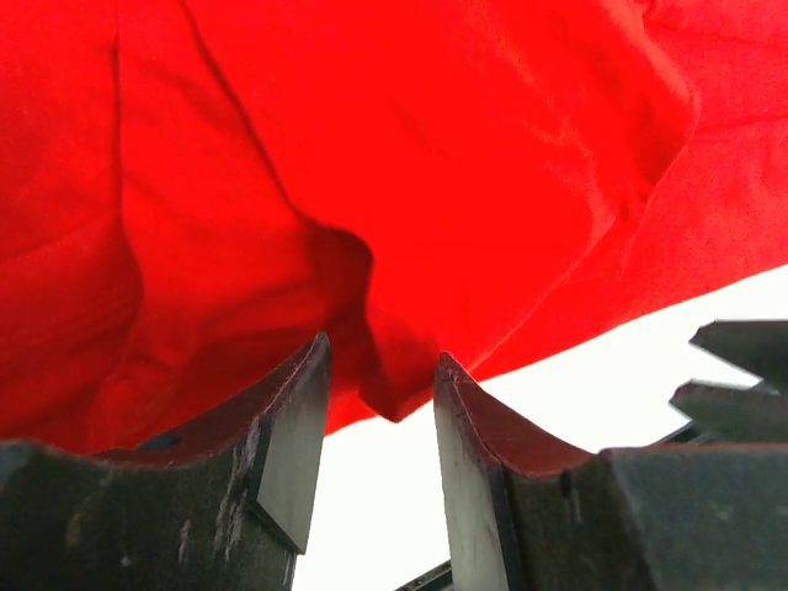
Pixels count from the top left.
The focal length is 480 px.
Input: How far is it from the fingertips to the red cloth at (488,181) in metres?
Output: 0.073m away.
